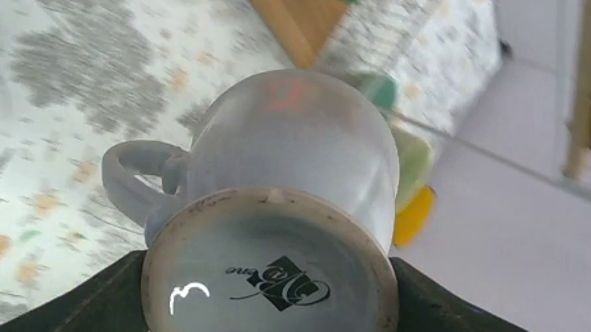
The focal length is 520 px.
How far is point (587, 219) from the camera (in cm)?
75.6
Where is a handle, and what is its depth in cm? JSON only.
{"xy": [148, 206], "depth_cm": 16.5}
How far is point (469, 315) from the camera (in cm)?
9.6
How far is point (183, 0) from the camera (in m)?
0.36
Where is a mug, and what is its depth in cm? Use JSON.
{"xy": [271, 291], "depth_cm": 13.2}
